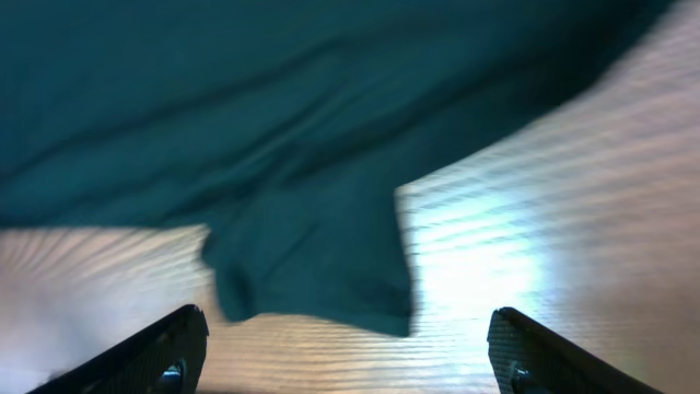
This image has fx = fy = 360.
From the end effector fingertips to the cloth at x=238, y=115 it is 168 mm.
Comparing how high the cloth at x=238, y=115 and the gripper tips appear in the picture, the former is higher.
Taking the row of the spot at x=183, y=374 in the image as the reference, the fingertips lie above it.
